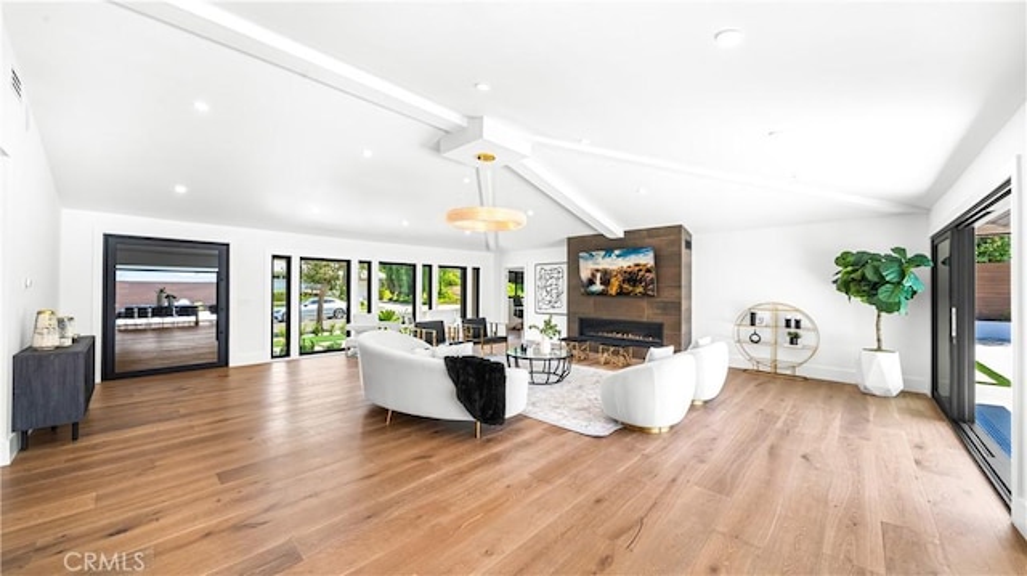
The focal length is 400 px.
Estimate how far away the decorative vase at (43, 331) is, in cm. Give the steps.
Endpoints: (45, 309), (45, 349)
Physical size ≈ 34.7 cm
Apparent size = 349 - 309 = 40 px
Depth = focal length · physical size / apparent size = 400 · 34.7 / 40 = 347.0 cm
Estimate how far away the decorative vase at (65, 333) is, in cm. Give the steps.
Endpoints: (66, 315), (66, 347)
Physical size ≈ 29.1 cm
Apparent size = 347 - 315 = 32 px
Depth = focal length · physical size / apparent size = 400 · 29.1 / 32 = 363.8 cm
